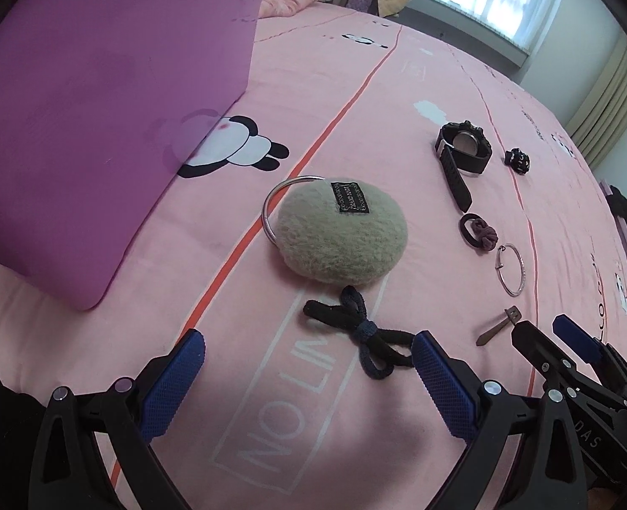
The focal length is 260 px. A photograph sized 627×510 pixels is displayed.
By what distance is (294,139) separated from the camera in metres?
0.218

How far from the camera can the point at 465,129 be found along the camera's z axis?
23.9cm

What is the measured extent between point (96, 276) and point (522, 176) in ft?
1.658

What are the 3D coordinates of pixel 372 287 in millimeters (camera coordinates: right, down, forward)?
(37, 20, 158)

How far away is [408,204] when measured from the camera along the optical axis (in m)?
0.200

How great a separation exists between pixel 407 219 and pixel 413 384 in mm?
122

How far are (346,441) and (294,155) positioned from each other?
0.209 meters

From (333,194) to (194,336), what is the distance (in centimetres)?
9.9

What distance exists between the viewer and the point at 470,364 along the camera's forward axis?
0.460 ft

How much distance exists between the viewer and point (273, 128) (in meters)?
0.224

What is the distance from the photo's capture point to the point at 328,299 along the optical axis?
0.149m

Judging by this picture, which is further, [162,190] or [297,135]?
[297,135]

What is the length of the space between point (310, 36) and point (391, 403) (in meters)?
0.688

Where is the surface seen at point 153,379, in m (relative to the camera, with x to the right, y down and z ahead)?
(-0.054, 0.042, 0.067)

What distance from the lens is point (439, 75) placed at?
1.485 feet

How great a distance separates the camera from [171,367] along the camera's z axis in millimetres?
78

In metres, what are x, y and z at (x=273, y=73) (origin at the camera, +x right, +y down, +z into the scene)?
(-0.057, -0.260, 0.299)

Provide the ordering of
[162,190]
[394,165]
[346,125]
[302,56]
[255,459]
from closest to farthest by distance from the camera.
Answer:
1. [255,459]
2. [162,190]
3. [394,165]
4. [346,125]
5. [302,56]

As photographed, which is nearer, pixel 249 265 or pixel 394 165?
pixel 249 265

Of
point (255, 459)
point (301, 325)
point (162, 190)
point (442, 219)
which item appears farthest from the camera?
point (442, 219)

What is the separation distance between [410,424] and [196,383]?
121mm

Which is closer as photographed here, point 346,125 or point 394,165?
point 394,165

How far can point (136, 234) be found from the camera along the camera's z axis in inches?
5.87
